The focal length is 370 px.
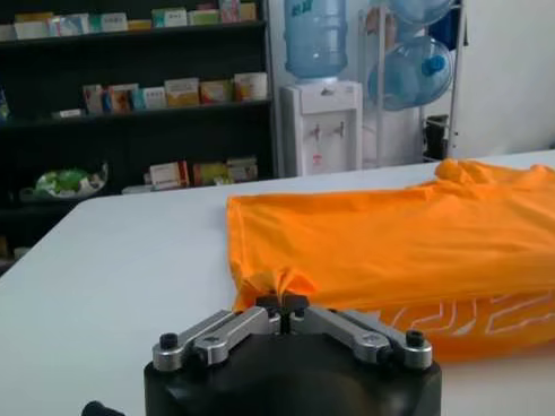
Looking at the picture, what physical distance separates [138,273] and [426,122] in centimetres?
190.5

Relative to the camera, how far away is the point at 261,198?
525mm

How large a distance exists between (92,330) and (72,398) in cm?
7.1

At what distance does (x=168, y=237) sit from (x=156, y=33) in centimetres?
133.0

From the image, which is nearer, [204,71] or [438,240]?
[438,240]

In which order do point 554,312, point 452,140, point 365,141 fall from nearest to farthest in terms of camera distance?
1. point 554,312
2. point 452,140
3. point 365,141

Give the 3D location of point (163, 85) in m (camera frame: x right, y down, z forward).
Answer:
(-0.545, -0.582, 1.746)

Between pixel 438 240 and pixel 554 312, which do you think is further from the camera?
pixel 438 240

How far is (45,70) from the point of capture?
1659 mm

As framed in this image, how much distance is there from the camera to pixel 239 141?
1.88m

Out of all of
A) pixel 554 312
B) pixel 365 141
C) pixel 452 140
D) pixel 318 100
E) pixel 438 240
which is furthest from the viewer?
pixel 365 141

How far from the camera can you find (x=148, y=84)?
1740 millimetres

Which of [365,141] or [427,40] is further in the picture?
[365,141]

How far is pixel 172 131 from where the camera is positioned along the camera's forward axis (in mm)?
1819

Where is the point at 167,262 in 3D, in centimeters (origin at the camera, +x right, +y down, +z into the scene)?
(-12.2, 6.1, 40.6)

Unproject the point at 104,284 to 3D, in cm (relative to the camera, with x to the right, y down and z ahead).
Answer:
(-17.9, 7.9, 37.4)

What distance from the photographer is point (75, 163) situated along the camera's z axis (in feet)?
5.93

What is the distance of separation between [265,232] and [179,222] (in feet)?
0.45

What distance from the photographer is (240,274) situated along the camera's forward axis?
0.36 m

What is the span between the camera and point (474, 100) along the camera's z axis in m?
2.04

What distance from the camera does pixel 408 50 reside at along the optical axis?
1591 millimetres

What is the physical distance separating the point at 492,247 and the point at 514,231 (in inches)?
2.11

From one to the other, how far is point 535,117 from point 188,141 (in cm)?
192.2
